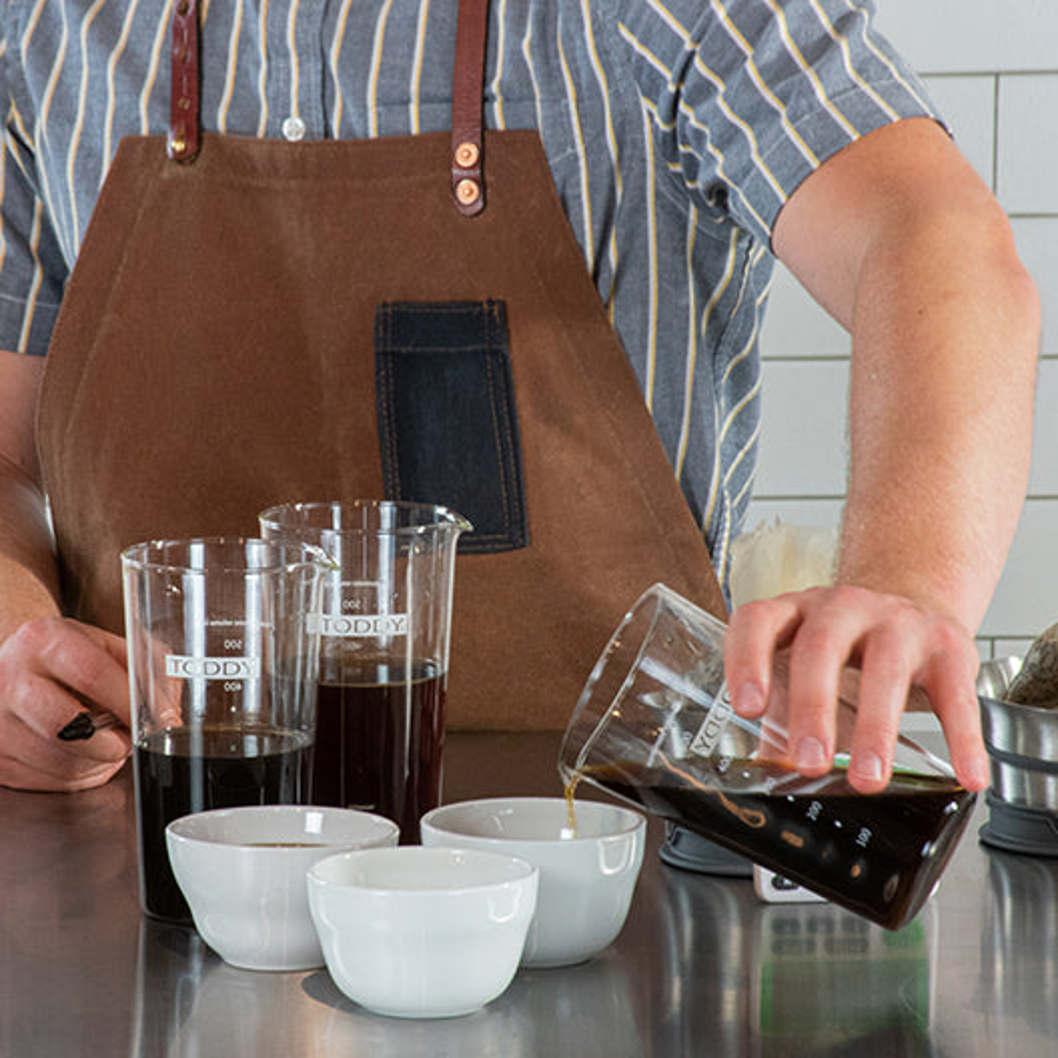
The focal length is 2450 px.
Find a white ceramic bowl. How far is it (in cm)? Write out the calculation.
Position in the image: (263, 876)
Edges: (193, 914), (379, 816)
Apparent size = √((379 − 193)² + (914 − 816)²) = 210 px
True size ≈ 8.8 cm
Distance from the camera = focal length × true size ÷ apparent size = 2450 × 8.8 ÷ 210 = 102.7 cm
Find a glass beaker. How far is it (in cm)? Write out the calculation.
Position in the image: (752, 774)
Edges: (592, 674), (940, 870)
Apparent size = √((940 − 592)² + (870 − 674)²) = 399 px
True size ≈ 16.8 cm
Distance from the camera = focal length × true size ÷ apparent size = 2450 × 16.8 ÷ 399 = 103.2 cm
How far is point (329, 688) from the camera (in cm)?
114.1
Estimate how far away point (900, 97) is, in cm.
139.9
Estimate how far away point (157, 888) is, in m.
1.099
